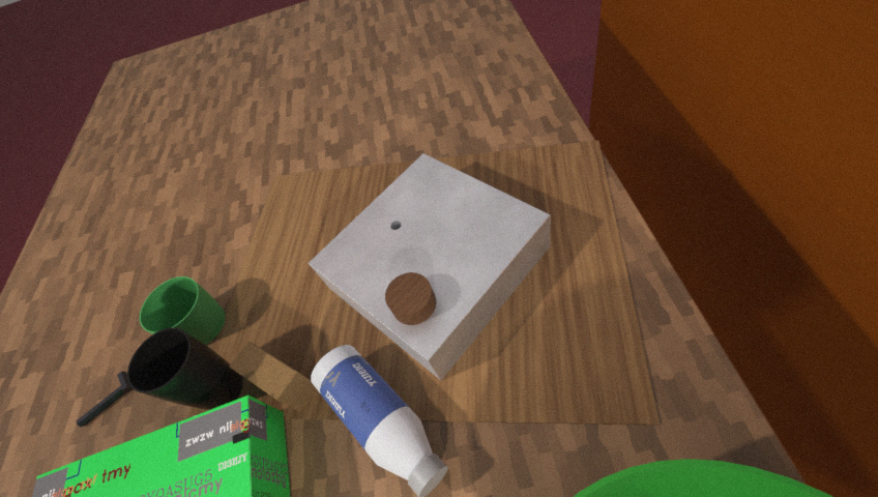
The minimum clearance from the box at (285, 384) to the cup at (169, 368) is 8mm.
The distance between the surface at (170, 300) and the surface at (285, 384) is 199mm.
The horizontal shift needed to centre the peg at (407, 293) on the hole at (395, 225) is 94mm.
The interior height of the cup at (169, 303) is 52mm.
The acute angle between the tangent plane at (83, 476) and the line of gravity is 90 degrees.
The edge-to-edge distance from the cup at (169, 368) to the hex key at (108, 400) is 89mm.
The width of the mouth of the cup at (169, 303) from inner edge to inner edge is 62mm.
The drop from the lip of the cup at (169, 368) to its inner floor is 86mm.
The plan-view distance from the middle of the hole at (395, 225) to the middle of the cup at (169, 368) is 235mm.
